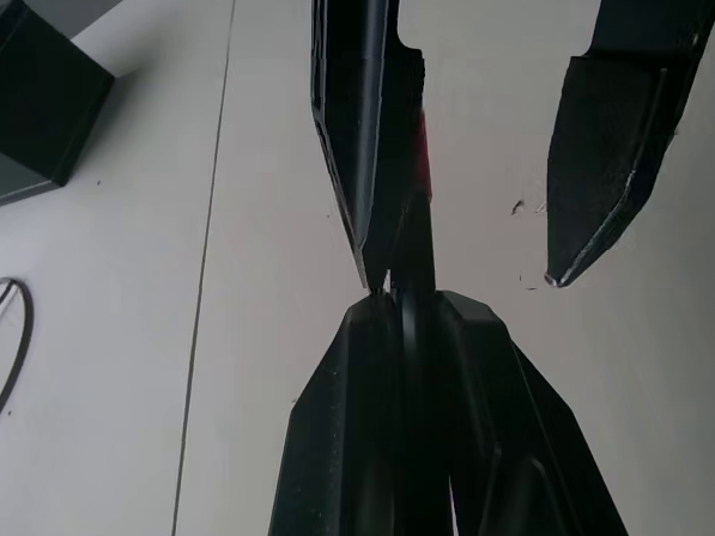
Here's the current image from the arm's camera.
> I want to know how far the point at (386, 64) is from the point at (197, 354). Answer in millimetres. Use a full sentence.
The estimated distance from the point at (197, 354) to the point at (386, 64) is 178 millimeters.
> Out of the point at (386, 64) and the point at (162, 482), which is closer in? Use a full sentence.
The nearer to the camera, of the point at (386, 64) and the point at (162, 482), is the point at (386, 64).
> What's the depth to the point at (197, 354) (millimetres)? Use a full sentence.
Along the camera's viewing axis, the point at (197, 354) is 217 millimeters out.
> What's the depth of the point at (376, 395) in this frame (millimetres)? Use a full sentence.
From the look of it, the point at (376, 395) is 65 millimeters from the camera.
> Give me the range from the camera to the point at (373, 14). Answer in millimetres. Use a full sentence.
In this image, the depth of the point at (373, 14) is roughly 72 millimeters.
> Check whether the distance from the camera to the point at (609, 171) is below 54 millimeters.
no
